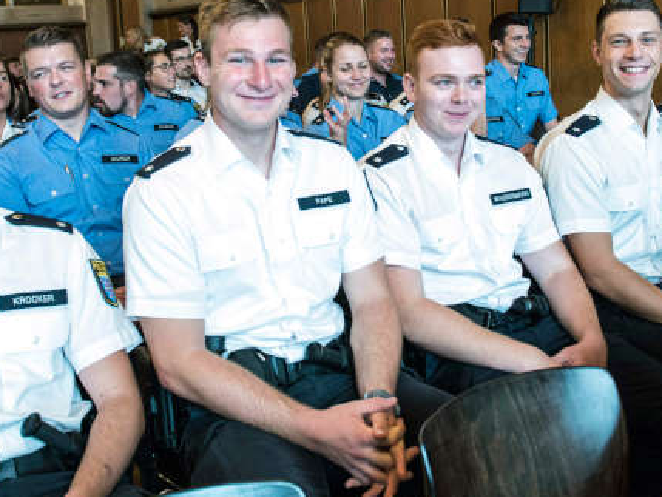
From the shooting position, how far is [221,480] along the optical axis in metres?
1.82

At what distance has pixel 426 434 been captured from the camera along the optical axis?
4.30 feet

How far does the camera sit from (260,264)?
2049 millimetres

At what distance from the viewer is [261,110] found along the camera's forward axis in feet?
6.70

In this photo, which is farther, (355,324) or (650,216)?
(650,216)

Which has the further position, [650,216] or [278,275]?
[650,216]

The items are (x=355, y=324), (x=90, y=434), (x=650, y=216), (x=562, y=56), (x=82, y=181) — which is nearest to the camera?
(x=90, y=434)

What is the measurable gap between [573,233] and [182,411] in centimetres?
143

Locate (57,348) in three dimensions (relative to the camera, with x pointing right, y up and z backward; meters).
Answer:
(-0.62, -0.23, -1.85)

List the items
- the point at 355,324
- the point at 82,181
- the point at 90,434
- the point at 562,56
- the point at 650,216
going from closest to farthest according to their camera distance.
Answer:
the point at 90,434 → the point at 355,324 → the point at 650,216 → the point at 82,181 → the point at 562,56

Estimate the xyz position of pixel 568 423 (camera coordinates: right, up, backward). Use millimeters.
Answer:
(433, -317, -1452)

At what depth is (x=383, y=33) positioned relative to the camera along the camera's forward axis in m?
6.89

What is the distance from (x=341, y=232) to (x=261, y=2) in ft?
2.14

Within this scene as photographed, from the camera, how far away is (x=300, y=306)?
2082mm

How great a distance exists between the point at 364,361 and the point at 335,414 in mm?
298

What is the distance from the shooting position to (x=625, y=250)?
281cm

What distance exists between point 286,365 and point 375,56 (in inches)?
202

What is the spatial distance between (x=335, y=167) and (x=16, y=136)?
1718 mm

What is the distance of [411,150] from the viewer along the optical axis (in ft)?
8.35

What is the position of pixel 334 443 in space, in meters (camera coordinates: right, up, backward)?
(0.01, -0.42, -1.76)

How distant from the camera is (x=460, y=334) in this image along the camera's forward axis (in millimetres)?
2235

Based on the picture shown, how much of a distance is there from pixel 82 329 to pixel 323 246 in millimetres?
646

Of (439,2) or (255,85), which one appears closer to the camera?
(255,85)
